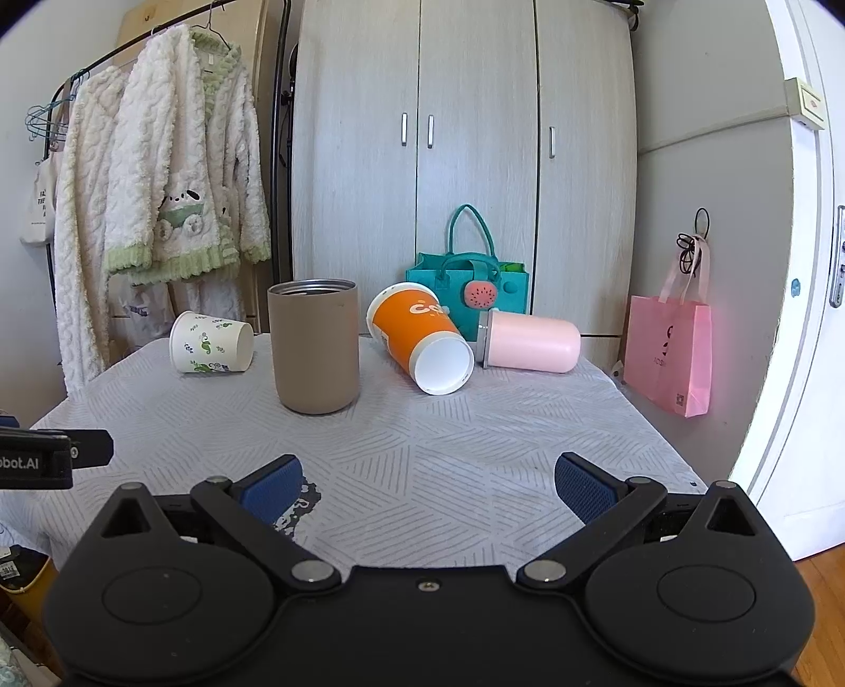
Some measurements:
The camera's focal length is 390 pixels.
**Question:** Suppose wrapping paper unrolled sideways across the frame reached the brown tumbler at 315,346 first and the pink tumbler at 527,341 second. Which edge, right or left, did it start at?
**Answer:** left

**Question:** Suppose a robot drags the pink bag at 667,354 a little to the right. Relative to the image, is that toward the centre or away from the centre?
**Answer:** away from the centre

